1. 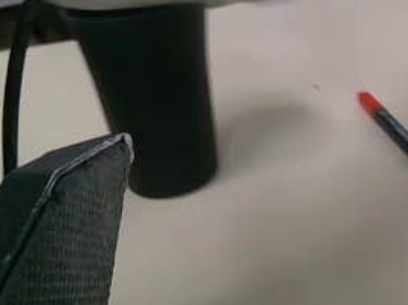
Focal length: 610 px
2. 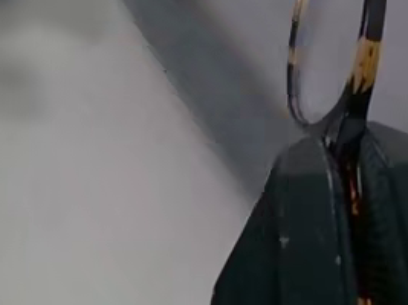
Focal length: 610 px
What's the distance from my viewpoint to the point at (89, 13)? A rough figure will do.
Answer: 258 mm
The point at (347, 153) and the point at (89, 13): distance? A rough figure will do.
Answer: 193 mm
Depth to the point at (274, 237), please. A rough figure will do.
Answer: 68 mm
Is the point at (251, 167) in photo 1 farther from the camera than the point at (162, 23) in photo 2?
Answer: yes
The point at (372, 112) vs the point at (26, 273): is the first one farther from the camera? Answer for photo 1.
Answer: yes
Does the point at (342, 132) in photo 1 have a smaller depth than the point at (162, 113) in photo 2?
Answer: no
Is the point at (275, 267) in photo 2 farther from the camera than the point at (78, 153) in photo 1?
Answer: no
